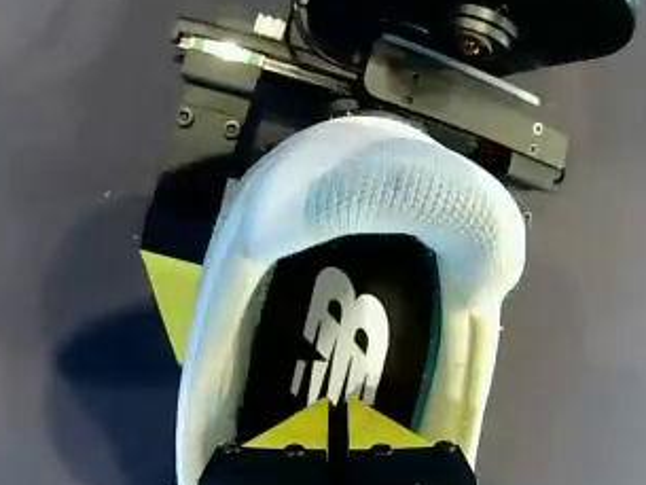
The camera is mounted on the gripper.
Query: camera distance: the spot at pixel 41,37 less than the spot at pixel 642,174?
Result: Yes.
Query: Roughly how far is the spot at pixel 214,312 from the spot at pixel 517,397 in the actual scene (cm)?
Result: 16.6 centimeters.
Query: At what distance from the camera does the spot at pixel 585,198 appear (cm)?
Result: 19.2 centimeters.
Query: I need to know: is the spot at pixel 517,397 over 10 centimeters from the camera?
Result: Yes.
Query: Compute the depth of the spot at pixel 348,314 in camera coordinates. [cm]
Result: 13.4 centimeters.
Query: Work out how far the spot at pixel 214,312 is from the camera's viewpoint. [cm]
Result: 8.6 centimeters.
